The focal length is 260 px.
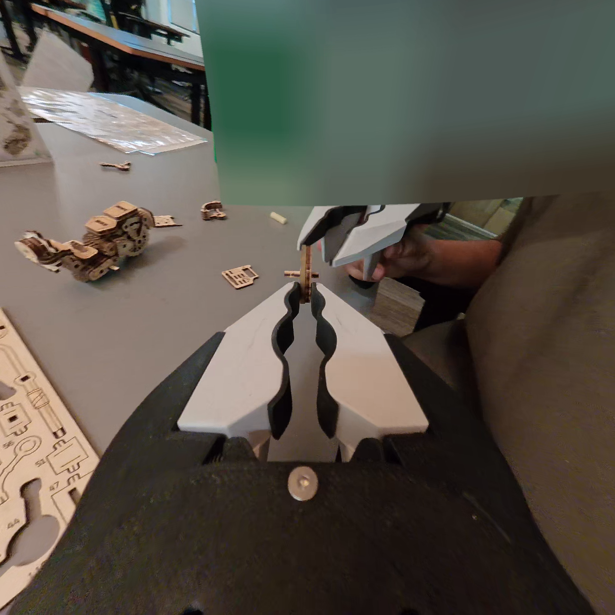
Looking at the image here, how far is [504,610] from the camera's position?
3.7 cm

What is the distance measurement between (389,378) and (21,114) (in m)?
0.49

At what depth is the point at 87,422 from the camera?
0.485 ft

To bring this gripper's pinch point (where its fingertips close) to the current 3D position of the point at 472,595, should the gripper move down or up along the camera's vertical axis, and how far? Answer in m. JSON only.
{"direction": "down", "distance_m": 0.057}

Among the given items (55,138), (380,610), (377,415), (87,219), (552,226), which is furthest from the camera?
(55,138)

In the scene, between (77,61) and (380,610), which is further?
(77,61)

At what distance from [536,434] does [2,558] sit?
0.775 feet

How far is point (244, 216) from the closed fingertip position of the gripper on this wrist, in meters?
0.28

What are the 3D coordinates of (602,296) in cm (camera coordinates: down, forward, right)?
(-0.6, 13.0, 14.8)

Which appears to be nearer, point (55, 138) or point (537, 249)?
point (537, 249)

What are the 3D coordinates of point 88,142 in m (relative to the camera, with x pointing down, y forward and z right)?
(-0.260, 0.406, -0.344)

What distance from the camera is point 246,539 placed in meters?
0.04

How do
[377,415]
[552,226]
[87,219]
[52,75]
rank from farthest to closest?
[52,75]
[87,219]
[552,226]
[377,415]

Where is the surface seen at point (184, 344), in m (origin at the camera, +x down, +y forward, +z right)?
(0.029, 0.203, -0.096)

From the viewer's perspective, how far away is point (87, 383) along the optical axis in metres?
0.16

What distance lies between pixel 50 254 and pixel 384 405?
0.23 m

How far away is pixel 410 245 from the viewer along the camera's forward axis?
25.8 centimetres

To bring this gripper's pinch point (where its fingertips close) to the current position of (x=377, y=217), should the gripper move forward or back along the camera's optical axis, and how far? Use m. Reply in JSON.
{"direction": "forward", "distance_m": 0.026}

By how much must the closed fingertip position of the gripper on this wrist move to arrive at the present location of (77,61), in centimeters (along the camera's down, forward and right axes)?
(-169.6, 164.0, -159.9)

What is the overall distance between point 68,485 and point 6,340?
0.11m

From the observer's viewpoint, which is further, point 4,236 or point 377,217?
point 4,236

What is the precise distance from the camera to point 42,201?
27.3 centimetres

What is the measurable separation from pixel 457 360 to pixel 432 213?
0.397 feet

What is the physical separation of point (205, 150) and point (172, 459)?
2.091 ft

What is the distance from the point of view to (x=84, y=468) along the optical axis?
0.430ft

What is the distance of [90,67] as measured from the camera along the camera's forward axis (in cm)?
180.7

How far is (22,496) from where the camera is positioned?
11.9cm
